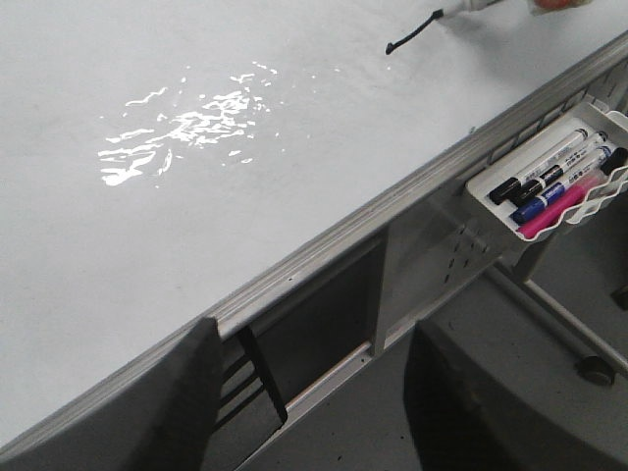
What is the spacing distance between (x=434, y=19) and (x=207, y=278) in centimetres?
21.4

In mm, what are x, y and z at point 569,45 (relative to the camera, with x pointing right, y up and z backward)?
(191, 128, -367)

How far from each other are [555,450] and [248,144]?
0.744ft

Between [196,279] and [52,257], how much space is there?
71 mm

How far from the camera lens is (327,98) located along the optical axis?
0.945 feet

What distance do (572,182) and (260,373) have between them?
0.37 metres

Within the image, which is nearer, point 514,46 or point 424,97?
point 424,97

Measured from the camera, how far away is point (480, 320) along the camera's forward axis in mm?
1162

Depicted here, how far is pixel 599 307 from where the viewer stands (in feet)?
3.82

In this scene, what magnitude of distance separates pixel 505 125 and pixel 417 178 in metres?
0.08

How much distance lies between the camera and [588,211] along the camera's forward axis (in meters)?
0.50

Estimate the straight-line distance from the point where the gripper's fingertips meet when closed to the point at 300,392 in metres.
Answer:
0.55

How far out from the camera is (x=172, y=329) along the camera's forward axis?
10.43 inches

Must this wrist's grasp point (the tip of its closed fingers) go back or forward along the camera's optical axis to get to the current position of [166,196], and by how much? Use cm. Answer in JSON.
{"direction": "forward", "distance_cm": 13.7}

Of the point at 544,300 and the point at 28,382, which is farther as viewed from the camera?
the point at 544,300

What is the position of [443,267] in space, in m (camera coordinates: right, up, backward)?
(0.172, -0.069, -0.652)

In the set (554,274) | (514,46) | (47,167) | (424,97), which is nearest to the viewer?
(47,167)

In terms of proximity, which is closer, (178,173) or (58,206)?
(58,206)

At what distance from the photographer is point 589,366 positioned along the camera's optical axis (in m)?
1.07

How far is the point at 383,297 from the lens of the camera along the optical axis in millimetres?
536

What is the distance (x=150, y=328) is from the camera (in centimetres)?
25.9

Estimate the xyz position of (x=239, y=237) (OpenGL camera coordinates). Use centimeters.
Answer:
(-4.3, -1.3, -27.5)

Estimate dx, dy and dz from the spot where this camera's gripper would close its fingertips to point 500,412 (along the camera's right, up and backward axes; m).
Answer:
(0.030, 0.002, 0.040)

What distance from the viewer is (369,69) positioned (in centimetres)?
29.7

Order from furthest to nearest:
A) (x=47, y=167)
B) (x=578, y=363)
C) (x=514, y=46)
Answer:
1. (x=578, y=363)
2. (x=514, y=46)
3. (x=47, y=167)

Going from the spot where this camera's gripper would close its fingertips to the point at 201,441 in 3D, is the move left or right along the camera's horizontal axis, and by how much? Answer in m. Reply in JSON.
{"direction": "left", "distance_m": 0.022}

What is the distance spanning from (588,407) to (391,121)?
101.5 cm
